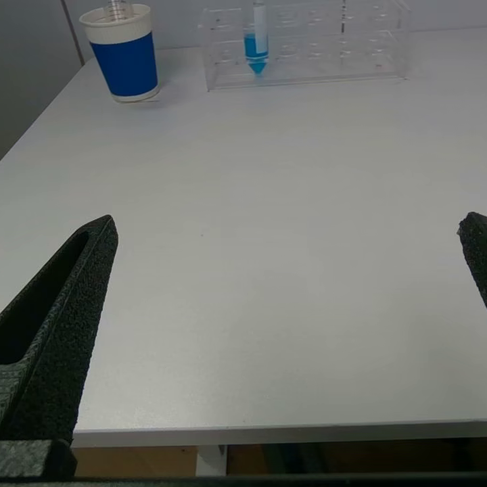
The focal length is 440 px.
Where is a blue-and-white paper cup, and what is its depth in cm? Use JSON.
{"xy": [120, 38], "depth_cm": 46.3}
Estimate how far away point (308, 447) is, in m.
0.225
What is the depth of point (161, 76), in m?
0.575
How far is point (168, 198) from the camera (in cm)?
36.5
